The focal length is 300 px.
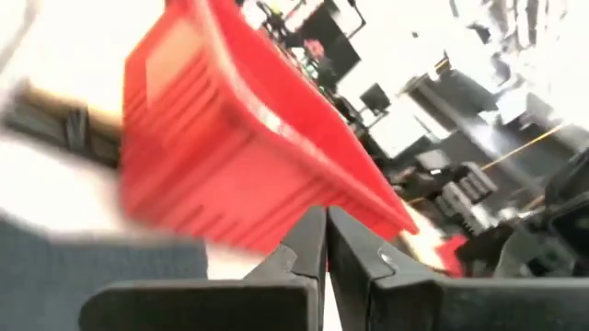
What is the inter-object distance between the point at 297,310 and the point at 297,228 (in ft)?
0.16

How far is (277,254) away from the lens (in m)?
0.07

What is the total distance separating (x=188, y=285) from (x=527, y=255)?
0.27 m

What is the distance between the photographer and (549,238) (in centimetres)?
24.7

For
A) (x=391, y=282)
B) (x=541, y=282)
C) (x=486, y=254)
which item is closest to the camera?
(x=541, y=282)

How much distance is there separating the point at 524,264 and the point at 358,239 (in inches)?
8.71

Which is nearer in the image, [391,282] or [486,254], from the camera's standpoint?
[391,282]

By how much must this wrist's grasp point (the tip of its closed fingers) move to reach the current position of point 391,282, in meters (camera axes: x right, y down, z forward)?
(0.007, 0.002, -0.054)

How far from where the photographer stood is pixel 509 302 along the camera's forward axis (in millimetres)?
35

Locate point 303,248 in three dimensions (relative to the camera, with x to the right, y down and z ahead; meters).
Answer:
(0.001, 0.019, 0.072)

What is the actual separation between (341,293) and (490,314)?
0.05 m

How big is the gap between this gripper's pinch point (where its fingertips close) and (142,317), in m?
0.08

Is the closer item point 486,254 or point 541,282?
point 541,282

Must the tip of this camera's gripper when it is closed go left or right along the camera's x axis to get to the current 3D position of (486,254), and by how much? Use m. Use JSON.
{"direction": "right", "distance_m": 0.148}

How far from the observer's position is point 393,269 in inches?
2.40

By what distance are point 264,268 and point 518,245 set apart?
24.7 cm

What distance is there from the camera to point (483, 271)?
9.62 inches

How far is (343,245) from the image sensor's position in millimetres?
78

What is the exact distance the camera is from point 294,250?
7.1 centimetres

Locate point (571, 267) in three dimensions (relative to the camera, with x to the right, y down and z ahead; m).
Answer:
(0.218, 0.078, 0.234)

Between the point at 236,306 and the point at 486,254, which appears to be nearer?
the point at 236,306

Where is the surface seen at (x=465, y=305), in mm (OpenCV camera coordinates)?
(20, 16, 35)

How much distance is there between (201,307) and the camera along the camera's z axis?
0.117 ft

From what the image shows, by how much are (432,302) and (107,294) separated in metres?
0.04

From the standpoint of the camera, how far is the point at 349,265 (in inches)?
2.92

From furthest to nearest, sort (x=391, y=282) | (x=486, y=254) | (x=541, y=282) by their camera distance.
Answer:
(x=486, y=254), (x=391, y=282), (x=541, y=282)
